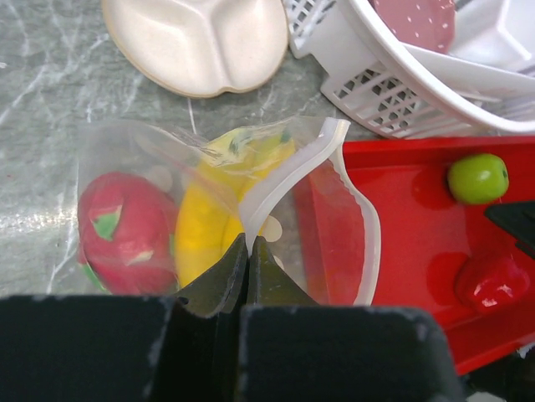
The horizontal direction the red toy pepper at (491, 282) must move in the image to reach the banana is left.
Left/right direction to push the banana to the green apple: right.
The vertical direction in the picture that takes the red toy pepper to the green apple is up.
